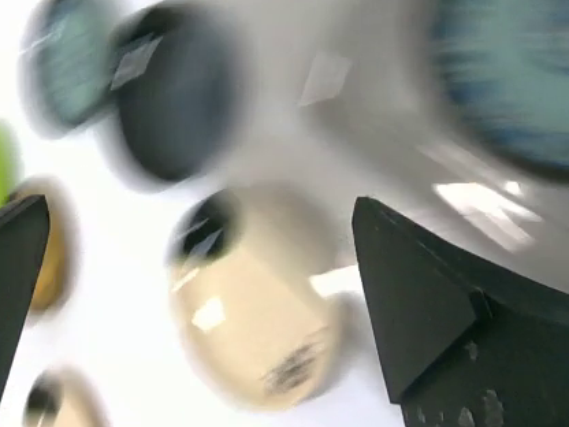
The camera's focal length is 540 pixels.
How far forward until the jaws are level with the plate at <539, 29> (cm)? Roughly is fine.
12 cm

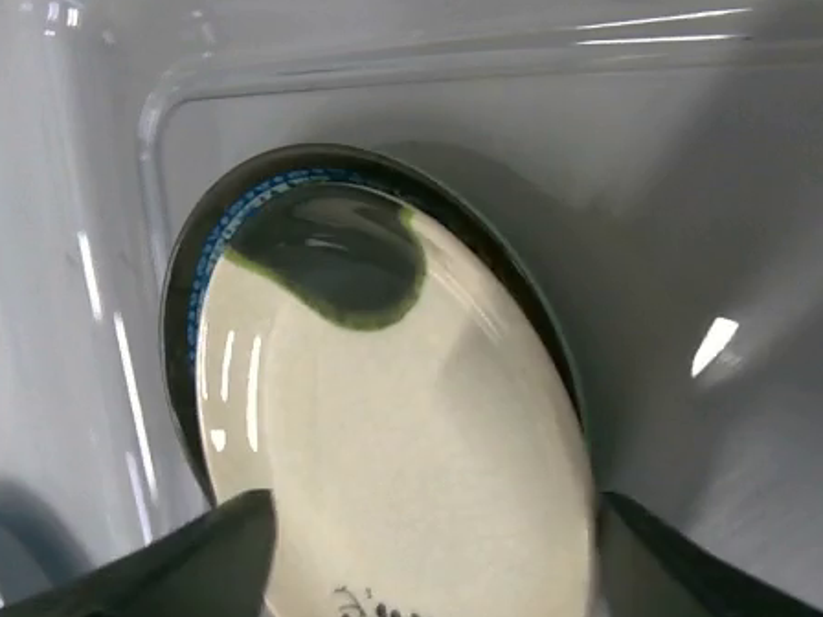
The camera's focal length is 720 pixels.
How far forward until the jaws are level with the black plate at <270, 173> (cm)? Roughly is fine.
8 cm

